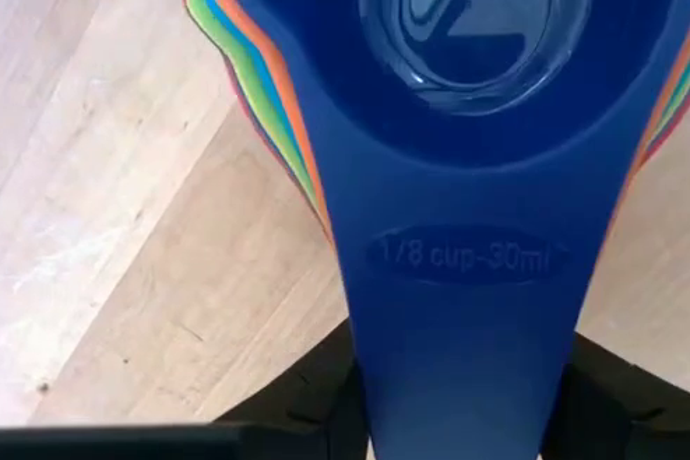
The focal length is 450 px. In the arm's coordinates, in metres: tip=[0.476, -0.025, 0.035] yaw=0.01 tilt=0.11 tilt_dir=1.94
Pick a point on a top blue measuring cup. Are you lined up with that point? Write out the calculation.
Top blue measuring cup: at (468, 260)
Spot straight below the gripper: (450, 329)
Offset right in the image: about 0.000 m
Offset up in the image: about 0.029 m
Image right, in the arm's axes = (cos(yaw), sin(yaw)) = (cos(0.01), sin(0.01)) = (1.000, 0.010)
Image up, in the arm's axes = (-sin(yaw), cos(yaw)) = (-0.010, 1.000)
Move = offset right * image right + offset up * image up = 0.000 * (1.000, 0.010) + 0.029 * (-0.010, 1.000) = (0.000, 0.029) m
New position = tip + move = (0.476, -0.025) + (0.000, 0.029) = (0.476, 0.004) m
Length of the move = sqrt(0.000^2 + 0.029^2) = 0.029 m
Lined up (within 0.02 m)? 0.029 >= 0.02, so no
